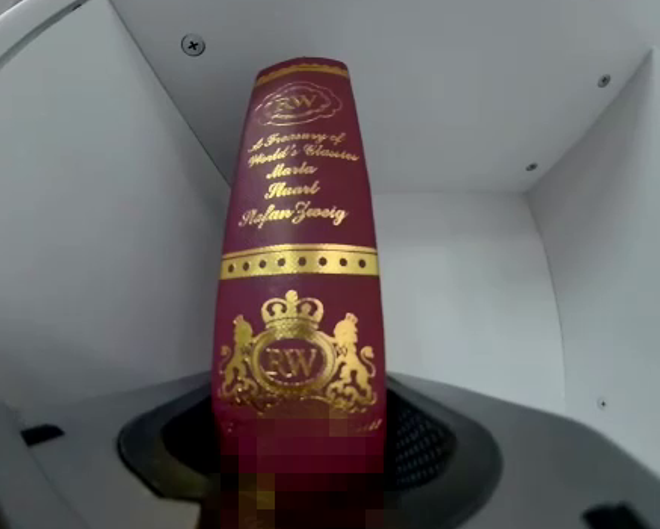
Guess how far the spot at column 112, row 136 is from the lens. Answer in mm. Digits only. 67
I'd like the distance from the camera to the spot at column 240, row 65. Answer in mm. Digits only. 99
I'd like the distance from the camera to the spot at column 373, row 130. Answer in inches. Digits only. 6.2
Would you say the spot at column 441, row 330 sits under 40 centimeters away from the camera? yes
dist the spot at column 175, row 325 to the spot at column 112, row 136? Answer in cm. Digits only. 10.1
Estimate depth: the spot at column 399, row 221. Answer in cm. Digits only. 24.0
